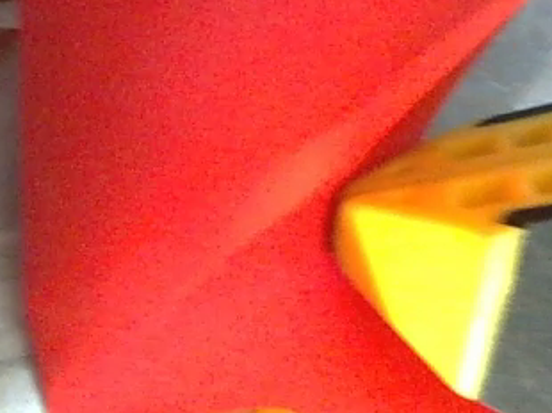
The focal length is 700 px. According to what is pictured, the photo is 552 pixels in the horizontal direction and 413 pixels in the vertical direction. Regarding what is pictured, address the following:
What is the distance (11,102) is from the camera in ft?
0.292

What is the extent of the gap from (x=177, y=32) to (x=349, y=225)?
5.4 centimetres

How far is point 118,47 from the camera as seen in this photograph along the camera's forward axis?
9.5 cm

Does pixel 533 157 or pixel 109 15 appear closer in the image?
pixel 109 15

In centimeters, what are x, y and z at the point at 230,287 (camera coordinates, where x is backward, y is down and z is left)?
(-12.7, 1.5, 0.8)

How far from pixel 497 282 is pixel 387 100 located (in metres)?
0.045

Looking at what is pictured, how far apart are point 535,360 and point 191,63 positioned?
2.96 inches

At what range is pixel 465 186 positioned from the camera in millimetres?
130

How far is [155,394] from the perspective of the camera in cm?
11.9

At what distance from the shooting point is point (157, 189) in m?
0.105

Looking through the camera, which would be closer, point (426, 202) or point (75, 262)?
point (75, 262)

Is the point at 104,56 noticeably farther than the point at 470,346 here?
No

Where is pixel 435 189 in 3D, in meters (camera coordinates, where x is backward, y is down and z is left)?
(-0.131, -0.003, -0.029)

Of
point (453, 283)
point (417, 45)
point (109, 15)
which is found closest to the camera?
point (109, 15)

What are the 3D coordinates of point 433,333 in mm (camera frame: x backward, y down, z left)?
(-126, 22, -28)

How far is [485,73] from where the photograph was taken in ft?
0.590

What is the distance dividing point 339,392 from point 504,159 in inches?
2.42

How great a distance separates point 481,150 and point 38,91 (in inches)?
3.58

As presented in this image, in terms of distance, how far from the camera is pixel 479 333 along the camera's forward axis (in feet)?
0.392

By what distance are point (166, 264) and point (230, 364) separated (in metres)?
0.030

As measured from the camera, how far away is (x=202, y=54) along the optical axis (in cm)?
10.3

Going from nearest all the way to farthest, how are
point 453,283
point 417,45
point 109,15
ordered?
point 109,15 → point 453,283 → point 417,45

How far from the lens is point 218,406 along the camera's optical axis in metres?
0.131
